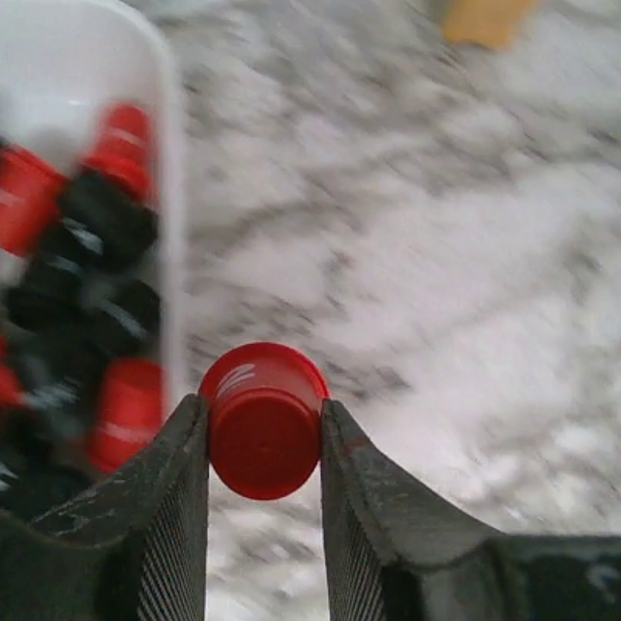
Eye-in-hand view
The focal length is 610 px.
> Measured side to side, is the red capsule larger than 10 millimetres? Answer yes or no.
yes
> depth from camera for the white storage basket
Reply in plain English.
265 millimetres or so.
> If you measured straight from the red capsule near x=264, y=429 to the white storage basket near x=13, y=25 with a ruler, what would you get? Reply in plain English.
Around 238 millimetres, point to point.
> Please report the distance between the lens and the red capsule. Reply in plain English.
127 millimetres, roughly.
